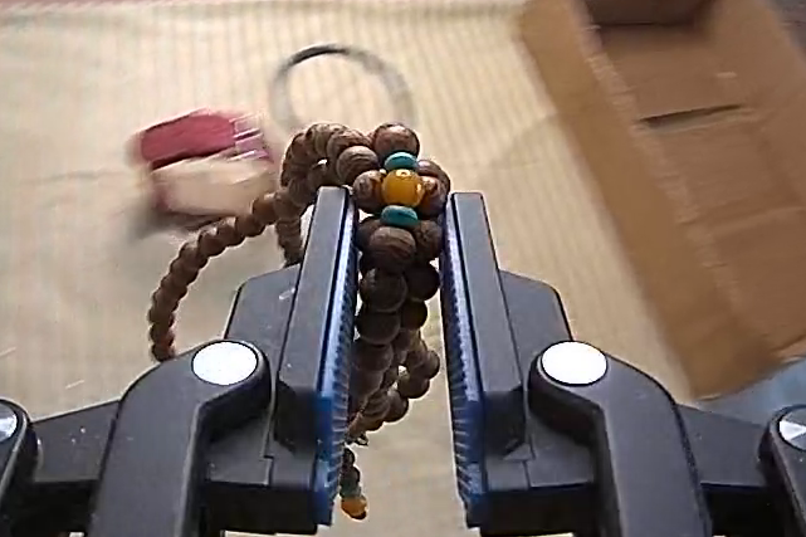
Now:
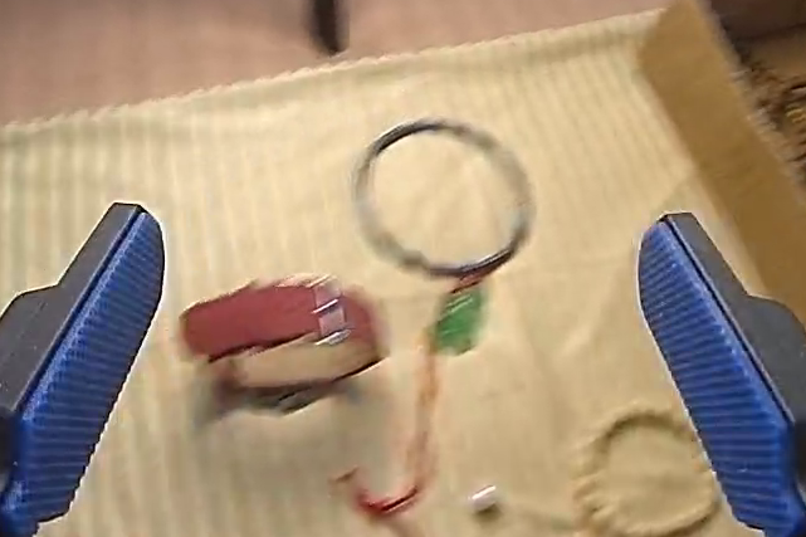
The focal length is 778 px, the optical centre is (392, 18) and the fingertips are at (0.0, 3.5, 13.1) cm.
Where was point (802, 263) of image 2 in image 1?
[642, 206]
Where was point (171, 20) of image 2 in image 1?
out of view
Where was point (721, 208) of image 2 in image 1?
[573, 147]
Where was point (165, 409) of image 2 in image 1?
[110, 222]
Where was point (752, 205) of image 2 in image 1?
[600, 152]
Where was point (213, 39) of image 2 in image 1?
out of view
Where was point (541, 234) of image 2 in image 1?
[419, 137]
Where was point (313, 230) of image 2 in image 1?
[241, 109]
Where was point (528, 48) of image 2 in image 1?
[426, 5]
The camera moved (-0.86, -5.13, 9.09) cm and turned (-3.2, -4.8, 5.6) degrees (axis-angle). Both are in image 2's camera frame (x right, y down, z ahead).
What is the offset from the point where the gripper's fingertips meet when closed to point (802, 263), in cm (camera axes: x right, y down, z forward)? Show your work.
Match in image 1: (642, 206)
Lens distortion: too large to triangulate
Depth ≈ 26.9 cm
Right of the camera ≈ 16.5 cm
Down from the camera ≈ 9.8 cm
Offset = (right, down, depth) - fingertips = (16.5, 9.8, 26.9) - (0.0, 3.5, 13.1) = (16.5, 6.3, 13.8) cm
Between the fingers? no
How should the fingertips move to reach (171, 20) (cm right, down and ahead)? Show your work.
Match in image 1: out of view, so can't triangulate
Depth ≈ 34.5 cm
Right of the camera ≈ -10.1 cm
Down from the camera ≈ 0.1 cm
Offset = (right, down, depth) - fingertips = (-10.1, 0.1, 34.5) - (0.0, 3.5, 13.1) = (-10.1, -3.4, 21.4) cm
Between the fingers? no
